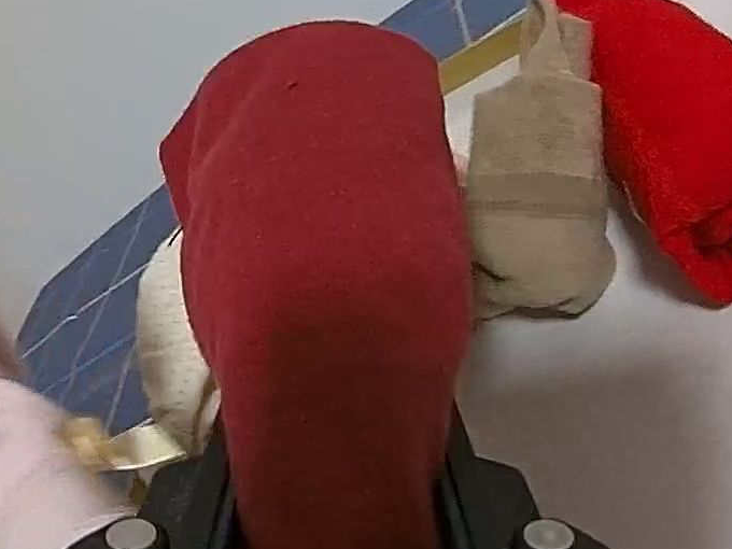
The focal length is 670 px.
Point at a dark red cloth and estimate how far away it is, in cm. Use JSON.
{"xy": [335, 294], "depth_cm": 8.7}
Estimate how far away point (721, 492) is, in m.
0.13
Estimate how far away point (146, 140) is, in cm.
60.7
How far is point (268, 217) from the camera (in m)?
0.10
